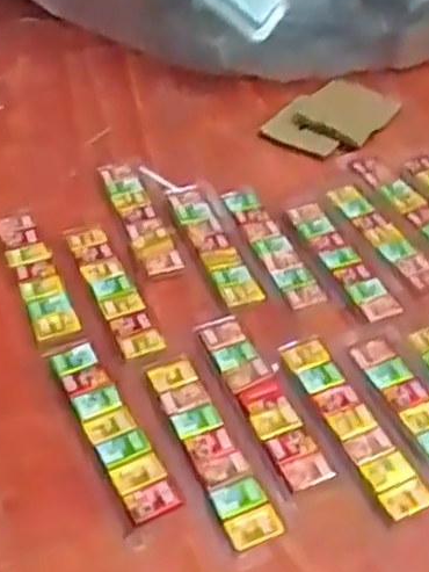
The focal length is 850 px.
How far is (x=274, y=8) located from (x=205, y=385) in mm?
372

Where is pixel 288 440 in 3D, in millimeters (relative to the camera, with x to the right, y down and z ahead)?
(39, 81, 459)

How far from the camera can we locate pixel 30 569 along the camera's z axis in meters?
0.409

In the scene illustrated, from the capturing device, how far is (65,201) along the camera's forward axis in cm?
60.9

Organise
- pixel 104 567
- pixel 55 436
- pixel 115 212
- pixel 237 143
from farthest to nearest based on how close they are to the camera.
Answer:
pixel 237 143 → pixel 115 212 → pixel 55 436 → pixel 104 567

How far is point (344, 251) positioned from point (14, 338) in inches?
8.78

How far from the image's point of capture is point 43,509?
1.424 ft

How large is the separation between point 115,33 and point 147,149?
16.4 centimetres

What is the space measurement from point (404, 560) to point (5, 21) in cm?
65.8

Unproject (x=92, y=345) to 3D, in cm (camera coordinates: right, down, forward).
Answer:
(-7.1, 3.4, 50.6)

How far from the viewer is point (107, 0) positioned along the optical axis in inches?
29.99

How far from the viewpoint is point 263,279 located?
0.558m

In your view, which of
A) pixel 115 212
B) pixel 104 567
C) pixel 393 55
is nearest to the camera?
pixel 104 567

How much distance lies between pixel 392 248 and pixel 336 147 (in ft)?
0.435

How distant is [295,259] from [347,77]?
266mm

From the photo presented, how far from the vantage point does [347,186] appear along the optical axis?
633mm

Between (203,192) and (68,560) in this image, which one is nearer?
(68,560)

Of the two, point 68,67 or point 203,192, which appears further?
point 68,67

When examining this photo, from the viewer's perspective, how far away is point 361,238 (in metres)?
0.589

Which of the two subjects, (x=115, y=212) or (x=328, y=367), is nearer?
(x=328, y=367)

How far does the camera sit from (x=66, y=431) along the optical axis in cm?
47.1

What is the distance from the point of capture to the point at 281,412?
0.473m

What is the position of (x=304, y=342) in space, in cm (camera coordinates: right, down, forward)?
(5.3, 3.3, 51.0)
